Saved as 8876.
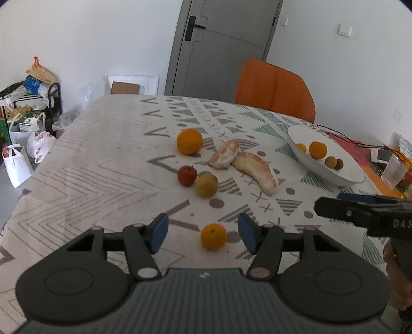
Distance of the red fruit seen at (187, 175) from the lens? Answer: approximately 9 in
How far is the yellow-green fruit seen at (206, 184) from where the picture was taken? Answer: approximately 8 in
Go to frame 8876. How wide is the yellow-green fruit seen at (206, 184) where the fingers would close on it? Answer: approximately 1 in
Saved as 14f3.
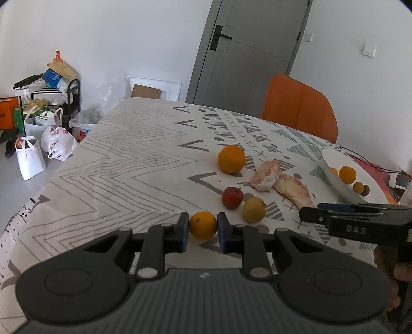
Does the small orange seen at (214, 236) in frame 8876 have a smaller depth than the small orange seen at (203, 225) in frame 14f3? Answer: no
